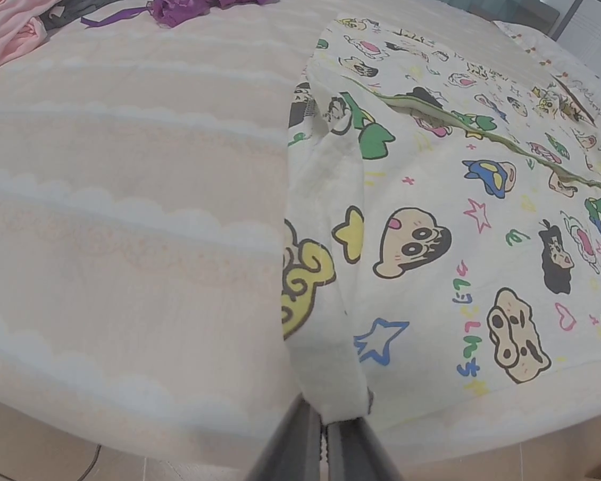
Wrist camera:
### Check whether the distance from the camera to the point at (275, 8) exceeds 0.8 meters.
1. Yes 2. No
2

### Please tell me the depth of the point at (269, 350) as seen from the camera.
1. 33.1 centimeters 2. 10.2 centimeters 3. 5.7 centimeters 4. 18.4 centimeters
2

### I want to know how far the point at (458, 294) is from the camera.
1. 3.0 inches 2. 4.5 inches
2

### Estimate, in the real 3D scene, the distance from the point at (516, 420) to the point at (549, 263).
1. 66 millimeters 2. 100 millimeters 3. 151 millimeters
2

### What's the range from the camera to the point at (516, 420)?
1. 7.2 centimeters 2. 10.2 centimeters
2

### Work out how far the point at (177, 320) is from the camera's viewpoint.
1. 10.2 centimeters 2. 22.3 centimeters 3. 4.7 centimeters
1

